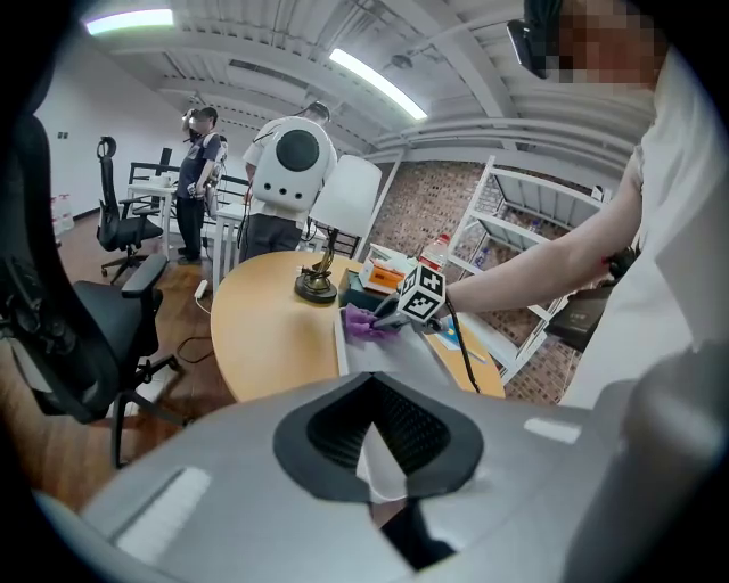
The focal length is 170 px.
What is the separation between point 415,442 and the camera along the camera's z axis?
67 mm

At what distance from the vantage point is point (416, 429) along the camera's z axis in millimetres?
67

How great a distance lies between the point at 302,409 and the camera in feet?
0.203

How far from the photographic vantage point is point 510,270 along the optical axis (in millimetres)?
263

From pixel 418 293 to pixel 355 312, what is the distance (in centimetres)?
19.4

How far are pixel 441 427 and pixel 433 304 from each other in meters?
0.251

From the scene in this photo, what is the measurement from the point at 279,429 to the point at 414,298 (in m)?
0.267

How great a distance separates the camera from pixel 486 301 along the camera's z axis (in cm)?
29.7

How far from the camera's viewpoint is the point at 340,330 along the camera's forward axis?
37.7cm

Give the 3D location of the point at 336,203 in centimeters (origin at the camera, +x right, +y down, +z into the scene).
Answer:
(-8.0, -20.8, 37.9)

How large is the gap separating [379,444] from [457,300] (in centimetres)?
29.8

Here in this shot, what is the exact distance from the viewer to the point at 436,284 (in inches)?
11.49

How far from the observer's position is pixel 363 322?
41.8cm

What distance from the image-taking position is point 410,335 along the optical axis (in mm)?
501

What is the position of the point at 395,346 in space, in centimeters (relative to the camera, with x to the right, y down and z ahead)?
(6.6, 14.5, 42.9)

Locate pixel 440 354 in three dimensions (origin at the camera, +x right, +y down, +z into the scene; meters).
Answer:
(0.208, 0.191, 0.473)
